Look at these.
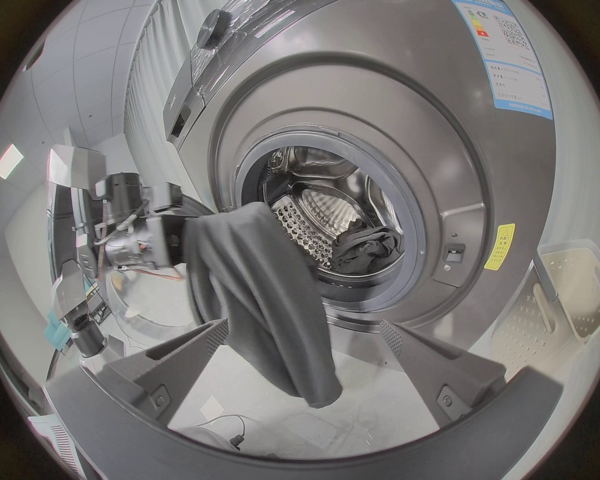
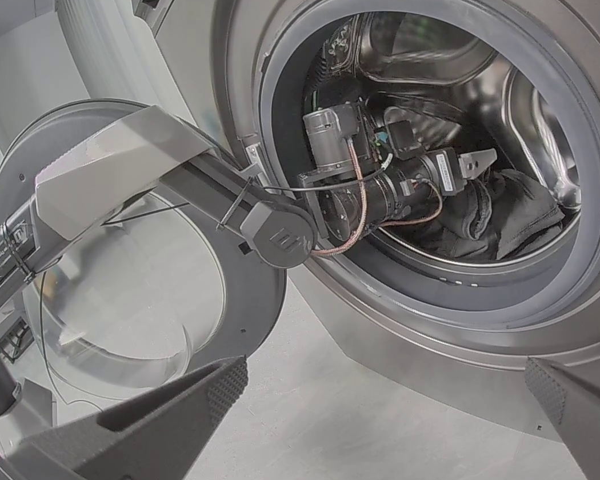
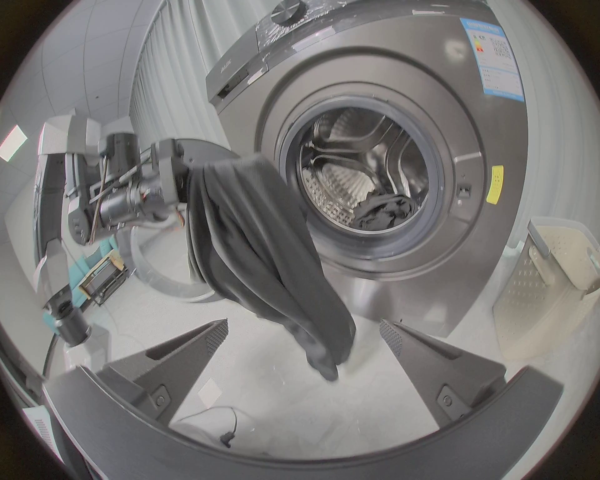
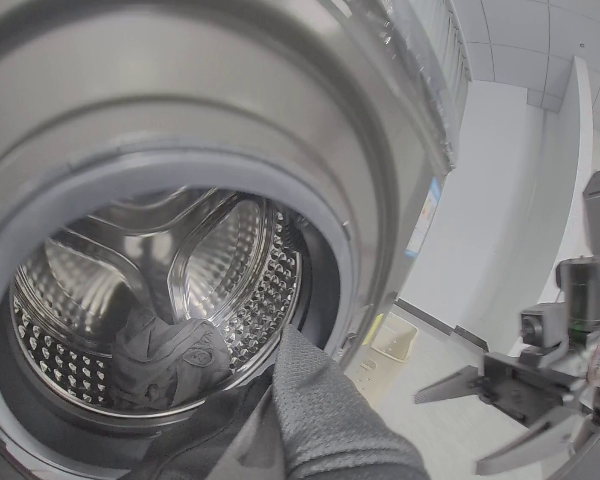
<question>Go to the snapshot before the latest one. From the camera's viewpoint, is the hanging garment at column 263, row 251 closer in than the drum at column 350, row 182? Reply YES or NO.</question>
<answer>YES</answer>
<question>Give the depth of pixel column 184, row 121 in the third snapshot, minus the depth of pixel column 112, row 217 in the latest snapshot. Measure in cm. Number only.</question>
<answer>85.1</answer>
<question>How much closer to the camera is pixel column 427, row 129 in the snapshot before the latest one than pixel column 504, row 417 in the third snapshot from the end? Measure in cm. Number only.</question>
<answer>19.9</answer>
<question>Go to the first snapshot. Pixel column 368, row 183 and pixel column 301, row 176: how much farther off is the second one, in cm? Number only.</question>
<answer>12.6</answer>
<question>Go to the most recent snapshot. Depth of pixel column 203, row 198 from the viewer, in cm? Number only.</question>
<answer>36.5</answer>
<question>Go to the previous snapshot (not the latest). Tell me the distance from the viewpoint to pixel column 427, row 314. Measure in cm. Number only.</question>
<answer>32.4</answer>
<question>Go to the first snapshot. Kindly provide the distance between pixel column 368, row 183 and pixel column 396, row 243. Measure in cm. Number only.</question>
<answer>17.2</answer>
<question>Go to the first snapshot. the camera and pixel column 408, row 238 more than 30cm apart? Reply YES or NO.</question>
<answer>NO</answer>
